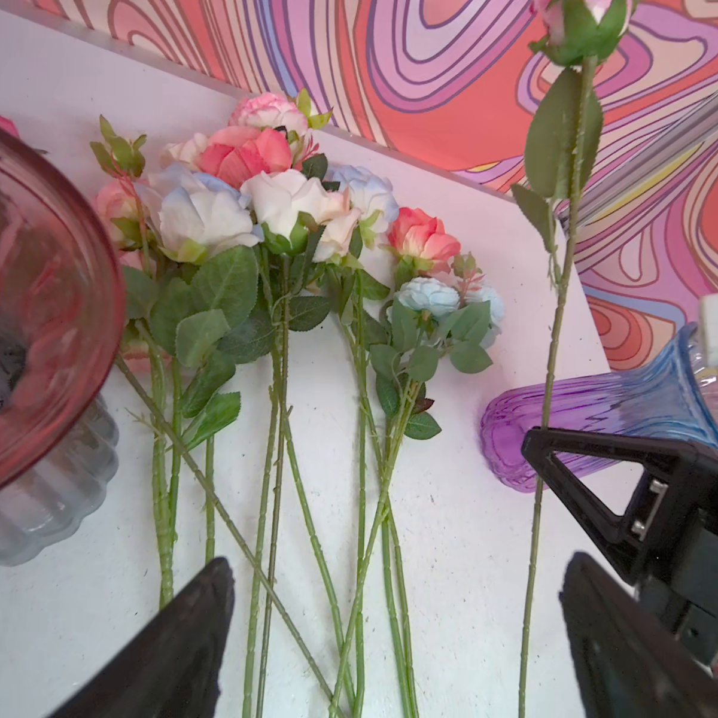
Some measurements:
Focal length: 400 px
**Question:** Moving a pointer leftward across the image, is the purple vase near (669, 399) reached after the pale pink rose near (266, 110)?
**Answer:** no

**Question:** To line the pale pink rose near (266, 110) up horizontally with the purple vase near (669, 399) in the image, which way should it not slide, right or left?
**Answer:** left

